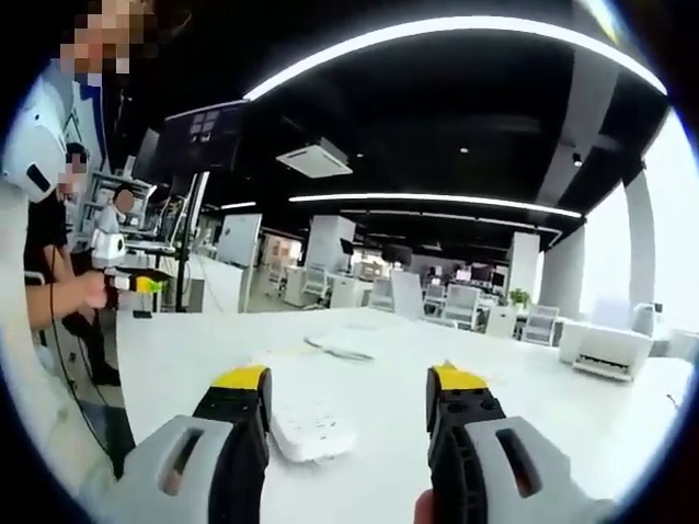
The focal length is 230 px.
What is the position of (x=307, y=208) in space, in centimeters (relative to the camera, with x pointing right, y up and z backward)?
(-96.1, 121.5, -513.2)

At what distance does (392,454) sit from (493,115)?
2.880 meters

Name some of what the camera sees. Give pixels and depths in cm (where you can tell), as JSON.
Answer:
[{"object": "white table", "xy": [569, 417]}, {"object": "white power strip", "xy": [312, 430], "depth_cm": 17.5}]

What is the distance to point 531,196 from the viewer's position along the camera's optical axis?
309.4 cm

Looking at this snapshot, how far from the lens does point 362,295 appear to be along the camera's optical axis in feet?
13.018

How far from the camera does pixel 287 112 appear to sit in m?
2.455

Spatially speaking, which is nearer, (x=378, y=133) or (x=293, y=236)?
(x=378, y=133)

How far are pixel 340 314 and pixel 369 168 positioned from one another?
3.385 meters

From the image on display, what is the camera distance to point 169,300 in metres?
1.465

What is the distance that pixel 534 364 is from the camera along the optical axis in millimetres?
502

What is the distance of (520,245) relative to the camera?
433.5cm

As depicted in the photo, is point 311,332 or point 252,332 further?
point 311,332

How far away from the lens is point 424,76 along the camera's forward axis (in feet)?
5.218

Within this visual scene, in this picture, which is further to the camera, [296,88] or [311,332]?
[296,88]

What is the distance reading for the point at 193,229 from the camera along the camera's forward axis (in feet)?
8.911

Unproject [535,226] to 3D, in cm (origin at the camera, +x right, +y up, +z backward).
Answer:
(425.6, 83.8, -400.0)

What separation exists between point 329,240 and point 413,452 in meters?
4.978

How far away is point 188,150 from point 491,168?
3.642 metres
